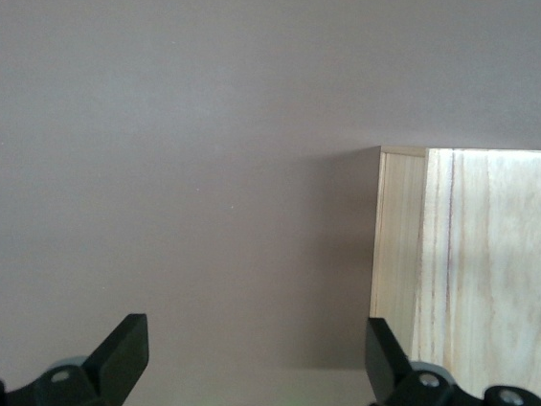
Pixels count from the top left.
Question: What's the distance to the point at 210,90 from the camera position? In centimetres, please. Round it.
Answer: 62 centimetres

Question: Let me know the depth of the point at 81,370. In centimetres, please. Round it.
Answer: 11 centimetres

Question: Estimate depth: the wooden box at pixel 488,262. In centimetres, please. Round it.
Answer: 43 centimetres

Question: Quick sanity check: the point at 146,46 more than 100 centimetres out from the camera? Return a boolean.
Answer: false

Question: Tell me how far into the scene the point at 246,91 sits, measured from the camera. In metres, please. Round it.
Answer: 0.61 metres

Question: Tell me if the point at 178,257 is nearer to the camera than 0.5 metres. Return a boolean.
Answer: false

